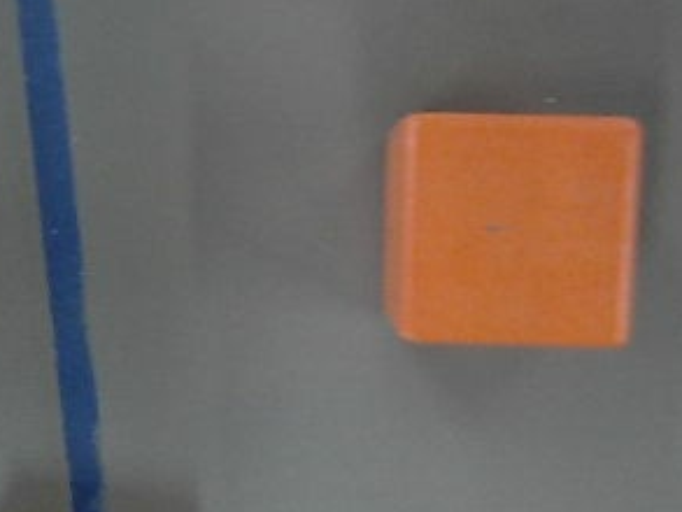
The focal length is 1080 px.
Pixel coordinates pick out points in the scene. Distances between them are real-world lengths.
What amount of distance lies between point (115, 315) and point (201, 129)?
0.053 meters

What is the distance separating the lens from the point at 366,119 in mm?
279

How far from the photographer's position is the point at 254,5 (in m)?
0.277

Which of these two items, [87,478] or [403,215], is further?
[87,478]

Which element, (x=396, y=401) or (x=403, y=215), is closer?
(x=403, y=215)

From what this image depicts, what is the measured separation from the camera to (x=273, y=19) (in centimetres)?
27.7

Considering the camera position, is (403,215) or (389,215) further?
(389,215)

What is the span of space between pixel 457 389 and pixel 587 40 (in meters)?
0.095

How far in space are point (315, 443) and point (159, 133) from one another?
9.1cm

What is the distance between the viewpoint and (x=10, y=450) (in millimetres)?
280

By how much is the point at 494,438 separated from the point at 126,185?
4.61 inches

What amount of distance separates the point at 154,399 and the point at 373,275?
0.066 m

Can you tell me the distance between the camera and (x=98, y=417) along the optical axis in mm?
281

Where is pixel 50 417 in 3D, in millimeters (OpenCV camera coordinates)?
(-77, 43, 280)

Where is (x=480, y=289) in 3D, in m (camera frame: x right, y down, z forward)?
(0.030, 0.007, 0.232)

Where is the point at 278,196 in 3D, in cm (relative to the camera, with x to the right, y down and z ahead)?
(-1.6, -1.5, 27.9)

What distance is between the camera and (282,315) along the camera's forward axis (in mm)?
281

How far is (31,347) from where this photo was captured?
0.916 feet

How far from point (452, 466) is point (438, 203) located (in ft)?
0.281

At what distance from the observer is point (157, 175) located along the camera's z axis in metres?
0.278

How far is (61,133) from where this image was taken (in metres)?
0.277
